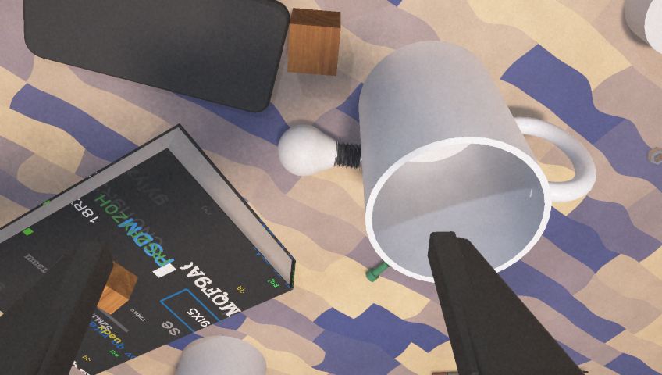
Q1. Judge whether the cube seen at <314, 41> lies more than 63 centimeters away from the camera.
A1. no

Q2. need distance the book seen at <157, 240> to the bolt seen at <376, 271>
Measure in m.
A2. 0.161 meters

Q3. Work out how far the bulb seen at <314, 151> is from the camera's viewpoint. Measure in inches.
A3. 13.3 inches

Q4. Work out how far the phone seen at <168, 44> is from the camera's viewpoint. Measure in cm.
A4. 32.1 centimeters

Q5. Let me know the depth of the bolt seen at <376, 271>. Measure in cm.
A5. 42.3 centimeters

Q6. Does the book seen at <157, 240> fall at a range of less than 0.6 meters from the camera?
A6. yes

